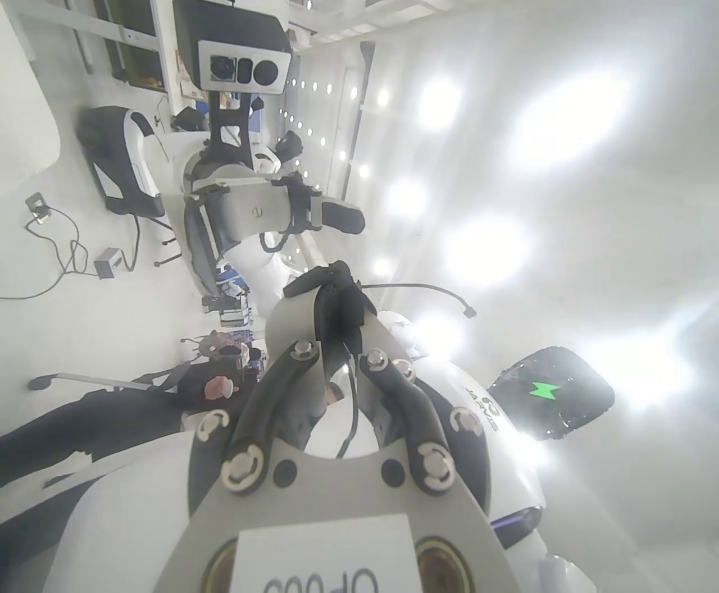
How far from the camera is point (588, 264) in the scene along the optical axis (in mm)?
2676

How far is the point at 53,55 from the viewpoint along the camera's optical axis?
4.416 feet

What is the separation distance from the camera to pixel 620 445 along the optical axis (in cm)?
248.4

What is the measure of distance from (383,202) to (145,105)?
3.943 meters

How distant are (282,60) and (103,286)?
222.9cm

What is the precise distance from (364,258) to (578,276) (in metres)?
3.806

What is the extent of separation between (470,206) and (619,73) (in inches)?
70.38

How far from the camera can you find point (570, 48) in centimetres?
282.9

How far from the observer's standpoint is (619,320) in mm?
2476

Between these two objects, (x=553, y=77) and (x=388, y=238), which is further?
(x=388, y=238)

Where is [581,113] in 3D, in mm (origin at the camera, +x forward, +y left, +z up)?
(2744, -2583, 1988)

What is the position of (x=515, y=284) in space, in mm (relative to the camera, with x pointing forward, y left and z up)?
(3289, -2233, 134)

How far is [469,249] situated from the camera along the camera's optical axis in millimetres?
3857

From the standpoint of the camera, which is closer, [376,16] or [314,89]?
[376,16]

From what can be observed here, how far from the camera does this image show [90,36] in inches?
64.68

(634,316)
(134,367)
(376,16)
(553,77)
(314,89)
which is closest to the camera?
(134,367)

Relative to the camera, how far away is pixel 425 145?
438.6 centimetres

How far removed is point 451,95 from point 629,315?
3.826 meters

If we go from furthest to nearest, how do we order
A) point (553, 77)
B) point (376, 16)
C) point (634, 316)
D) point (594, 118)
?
1. point (376, 16)
2. point (553, 77)
3. point (594, 118)
4. point (634, 316)

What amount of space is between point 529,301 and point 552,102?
7.792 ft

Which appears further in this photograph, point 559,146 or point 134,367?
point 559,146

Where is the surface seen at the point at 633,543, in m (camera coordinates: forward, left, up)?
(2.432, -2.801, -2.417)

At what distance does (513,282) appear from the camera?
130.34 inches
